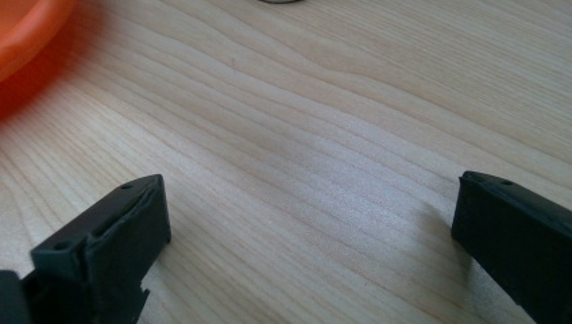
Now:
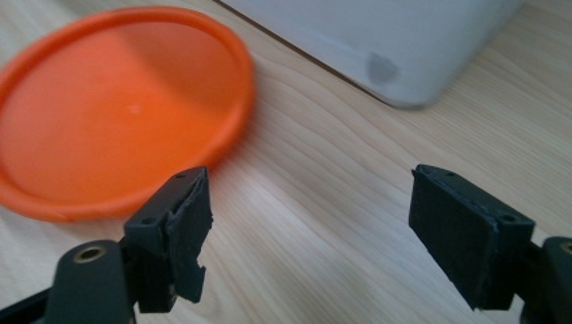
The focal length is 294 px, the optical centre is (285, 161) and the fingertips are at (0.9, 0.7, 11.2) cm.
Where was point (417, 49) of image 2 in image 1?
out of view
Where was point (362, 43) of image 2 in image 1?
out of view
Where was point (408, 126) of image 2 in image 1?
[287, 20]
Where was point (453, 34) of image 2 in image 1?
out of view
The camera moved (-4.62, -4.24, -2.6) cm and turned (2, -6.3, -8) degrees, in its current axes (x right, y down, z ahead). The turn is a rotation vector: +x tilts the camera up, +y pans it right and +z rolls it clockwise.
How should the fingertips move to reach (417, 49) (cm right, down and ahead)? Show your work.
Match in image 1: out of view, so can't triangulate
Estimated depth ~ 14.1 cm
Right of the camera = (x - centre x) * depth / focal length = (417 - 285) * 14.1 / 294 = 6.3 cm
Down from the camera = (y - centre y) * depth / focal length = (49 - 161) * 14.1 / 294 = -5.4 cm
From the fingertips = (right, down, depth) - fingertips = (6.3, -5.4, 14.1) - (0.9, 0.7, 11.2) = (5.4, -6.1, 2.9) cm
Would the fingertips close on that exact spot? no
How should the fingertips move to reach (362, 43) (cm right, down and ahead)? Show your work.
Match in image 1: out of view, so can't triangulate
Estimated depth ~ 15.8 cm
Right of the camera = (x - centre x) * depth / focal length = (362 - 285) * 15.8 / 294 = 4.1 cm
Down from the camera = (y - centre y) * depth / focal length = (43 - 161) * 15.8 / 294 = -6.3 cm
From the fingertips = (right, down, depth) - fingertips = (4.1, -6.3, 15.8) - (0.9, 0.7, 11.2) = (3.2, -7.0, 4.6) cm
Would the fingertips close on that exact spot? no
